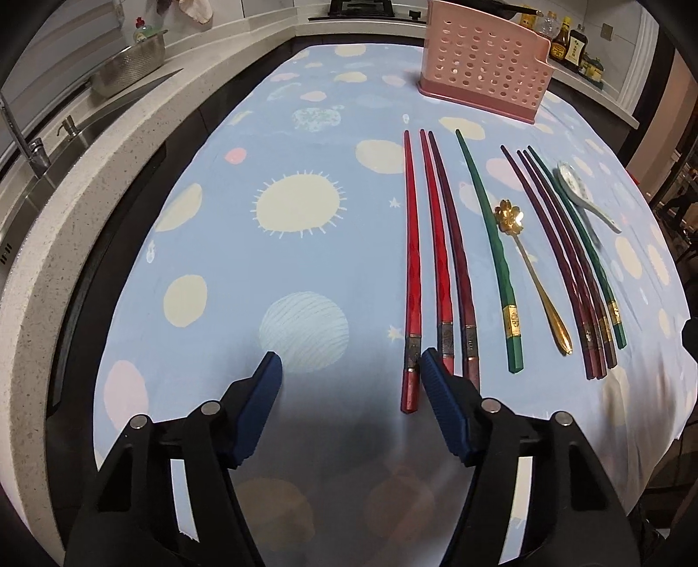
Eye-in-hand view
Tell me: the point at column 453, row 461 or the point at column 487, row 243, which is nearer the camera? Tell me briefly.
Closer: the point at column 453, row 461
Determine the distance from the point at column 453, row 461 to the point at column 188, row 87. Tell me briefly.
That's roughly 43.3 cm.
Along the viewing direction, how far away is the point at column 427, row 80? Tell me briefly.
27.2 cm or so.
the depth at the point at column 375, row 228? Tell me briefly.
Depth: 17.2 cm.
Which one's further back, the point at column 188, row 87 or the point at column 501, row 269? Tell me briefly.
My answer is the point at column 188, row 87.
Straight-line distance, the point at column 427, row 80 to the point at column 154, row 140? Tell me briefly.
It comes to 34.1 cm.
